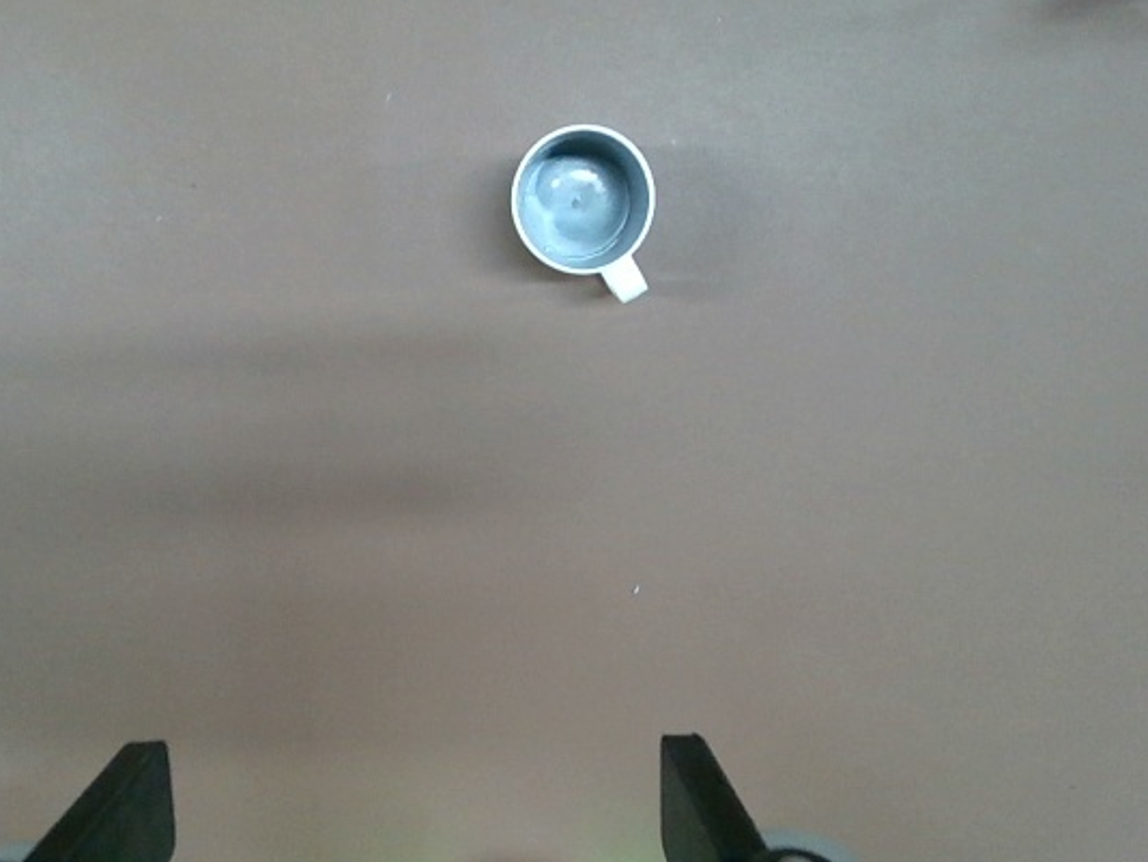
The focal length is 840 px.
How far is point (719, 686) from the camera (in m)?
0.65
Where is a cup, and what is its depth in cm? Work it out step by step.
Location: (585, 185)
Opposite edges: (575, 273), (591, 125)
Size in pixels = sqrt((591 - 575)^2 + (273 - 125)^2) = 149 px
True size: about 9.4 cm
Depth = focal length * true size / size in pixels = 840 * 9.4 / 149 = 53.0 cm
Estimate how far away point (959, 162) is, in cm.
53.7
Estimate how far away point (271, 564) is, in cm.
66.2
